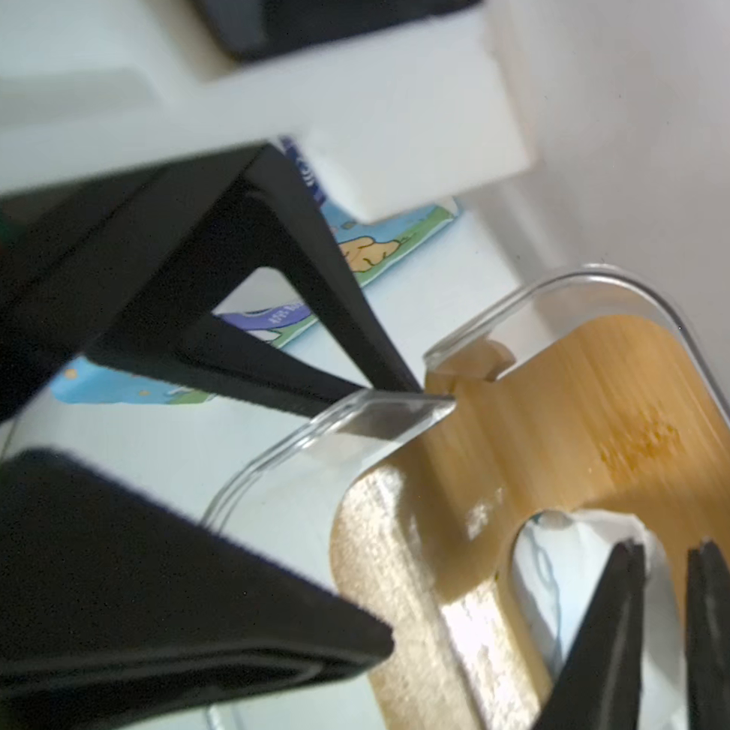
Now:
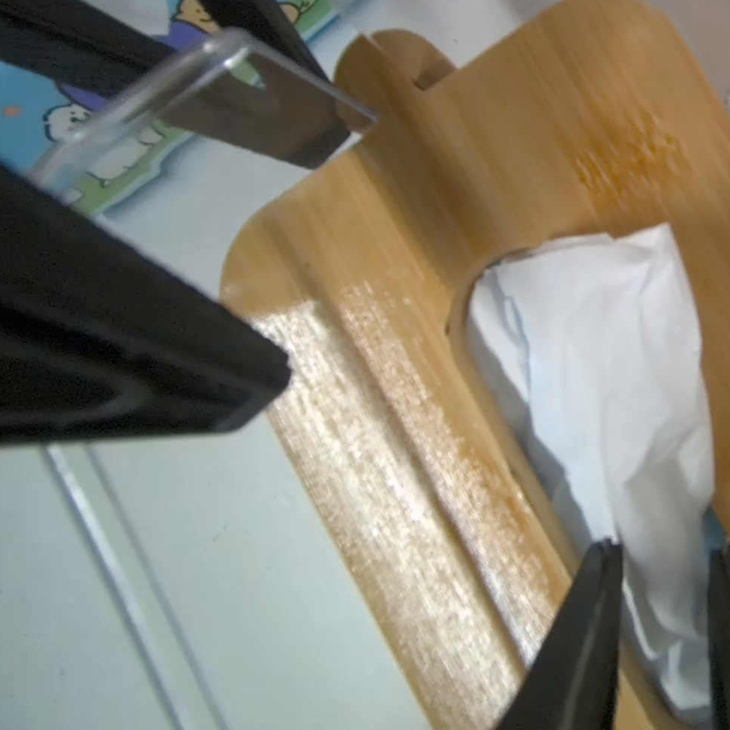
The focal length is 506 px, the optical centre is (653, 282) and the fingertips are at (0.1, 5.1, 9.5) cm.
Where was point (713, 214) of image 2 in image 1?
[702, 487]
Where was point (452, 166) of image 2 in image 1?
[512, 440]
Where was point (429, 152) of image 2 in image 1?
[490, 429]
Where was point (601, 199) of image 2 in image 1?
[617, 474]
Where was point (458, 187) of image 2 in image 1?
[509, 457]
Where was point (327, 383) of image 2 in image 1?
[410, 622]
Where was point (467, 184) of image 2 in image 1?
[516, 455]
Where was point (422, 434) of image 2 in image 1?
[478, 669]
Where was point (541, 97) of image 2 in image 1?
[574, 393]
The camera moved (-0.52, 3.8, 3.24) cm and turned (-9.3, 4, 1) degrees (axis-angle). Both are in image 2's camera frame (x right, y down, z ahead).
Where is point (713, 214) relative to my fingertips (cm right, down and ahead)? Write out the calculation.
Match in image 1: (702, 487)
Lens distortion: small, but non-square pixels can throw off triangulation
Depth by eye ≈ 10.0 cm
Right of the camera = (x − centre x) × depth ÷ focal length = (713 − 653) × 10.0 ÷ 506 = 1.2 cm
Down from the camera = (y − centre y) × depth ÷ focal length = (214 − 282) × 10.0 ÷ 506 = -1.3 cm
From the fingertips = (right, down, depth) − fingertips = (1.2, -1.3, 10.0) − (0.1, 5.1, 9.5) = (1.1, -6.4, 0.5) cm
Would closing now pinch that exact spot? no
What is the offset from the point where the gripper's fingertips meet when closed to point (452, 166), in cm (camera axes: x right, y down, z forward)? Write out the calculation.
Match in image 1: (512, 440)
Lens distortion: small, but non-square pixels can throw off triangulation
Depth by eye ≈ 10.4 cm
Right of the camera ≈ -4.1 cm
Down from the camera ≈ -2.2 cm
From the fingertips = (right, down, depth) − fingertips = (-4.1, -2.2, 10.4) − (0.1, 5.1, 9.5) = (-4.2, -7.3, 0.9) cm
Would closing now pinch that exact spot? no
